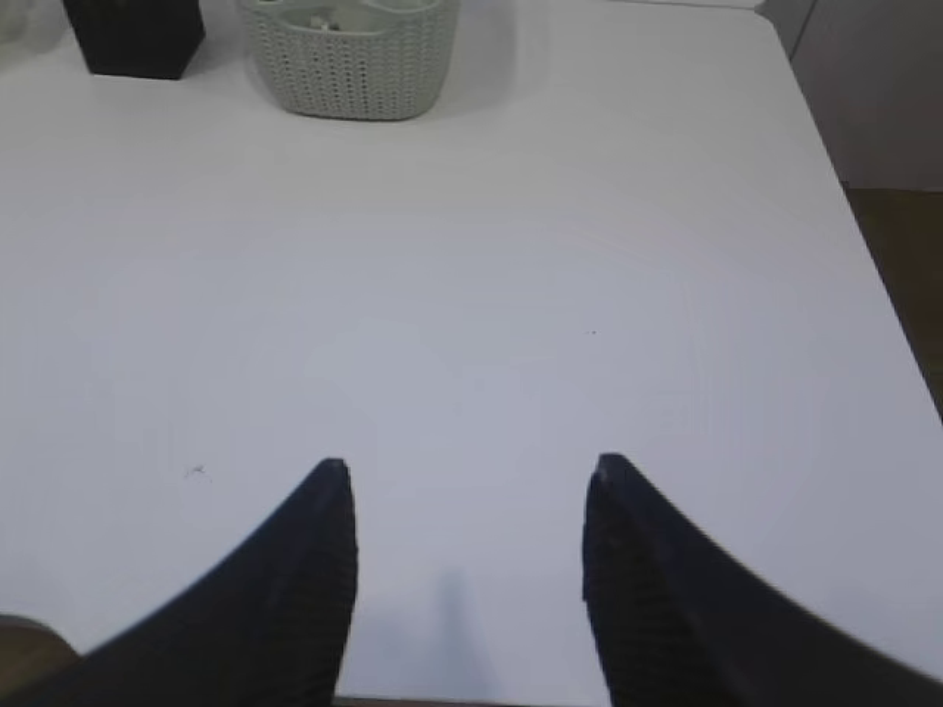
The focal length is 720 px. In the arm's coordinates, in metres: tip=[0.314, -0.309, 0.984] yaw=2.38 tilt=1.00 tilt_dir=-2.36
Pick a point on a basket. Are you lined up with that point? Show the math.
Basket: at (349, 67)
Where the gripper would land, going straight down: (441, 668)
Error right in the image ≈ -0.064 m
Error up in the image ≈ 0.374 m
Image right, in the arm's axes = (cos(yaw), sin(yaw)) = (cos(2.38), sin(2.38)) = (-0.724, 0.690)
Image up, in the arm's axes = (-sin(yaw), cos(yaw)) = (-0.690, -0.724)
Move = error right * image right + error up * image up = -0.064 * (-0.724, 0.690) + 0.374 * (-0.690, -0.724) = (-0.212, -0.315) m
Target = tip + move = (0.314, -0.309) + (-0.212, -0.315) = (0.102, -0.624) m
Distance to move = sqrt((-0.212)^2 + (-0.315)^2) = 0.380 m
Lined up (within 0.02 m)? 0.380 >= 0.02, so no
